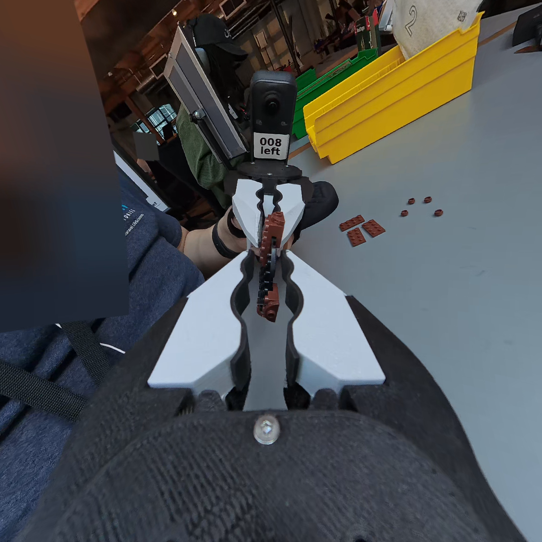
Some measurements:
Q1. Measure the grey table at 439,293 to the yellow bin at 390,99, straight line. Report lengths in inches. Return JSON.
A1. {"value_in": 16.0}

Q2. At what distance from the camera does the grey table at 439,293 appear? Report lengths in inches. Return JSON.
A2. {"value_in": 7.7}

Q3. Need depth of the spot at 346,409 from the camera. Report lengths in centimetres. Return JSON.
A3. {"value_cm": 6.3}

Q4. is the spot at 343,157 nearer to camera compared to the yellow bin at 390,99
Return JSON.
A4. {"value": false}

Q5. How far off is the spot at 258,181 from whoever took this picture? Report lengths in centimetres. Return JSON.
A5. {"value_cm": 23.6}

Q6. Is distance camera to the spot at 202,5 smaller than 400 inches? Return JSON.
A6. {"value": true}

